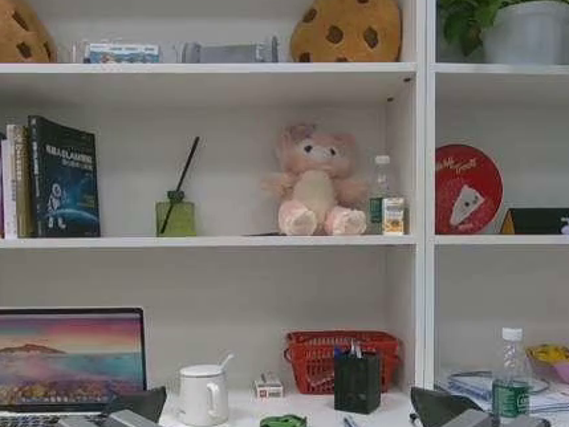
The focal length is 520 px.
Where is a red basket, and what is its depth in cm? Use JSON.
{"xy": [311, 350], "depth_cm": 112.0}
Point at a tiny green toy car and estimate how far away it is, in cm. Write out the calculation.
Pixel: (289, 423)
Opposite edges: (260, 423), (307, 423)
Size in pixels = 307 - 260 = 47 px
Real size ≈ 8.2 cm
Depth = focal length · real size / size in pixels = 520 · 8.2 / 47 = 90.7 cm
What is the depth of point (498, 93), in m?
1.171
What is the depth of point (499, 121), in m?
1.276
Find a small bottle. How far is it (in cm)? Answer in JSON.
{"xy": [516, 390], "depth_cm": 87.0}
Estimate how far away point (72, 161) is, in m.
1.175
